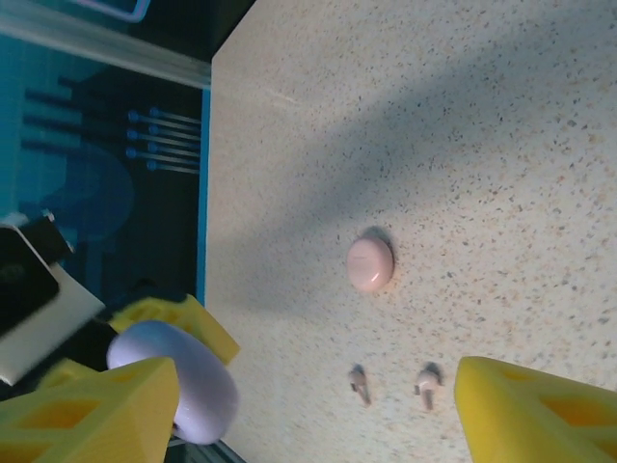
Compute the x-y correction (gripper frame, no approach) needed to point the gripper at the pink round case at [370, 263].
Right 5.0 centimeters, down 9.3 centimeters.
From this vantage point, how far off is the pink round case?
32.4 centimeters.
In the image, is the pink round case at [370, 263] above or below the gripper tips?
Above.
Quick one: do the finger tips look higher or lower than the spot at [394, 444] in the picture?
Higher.
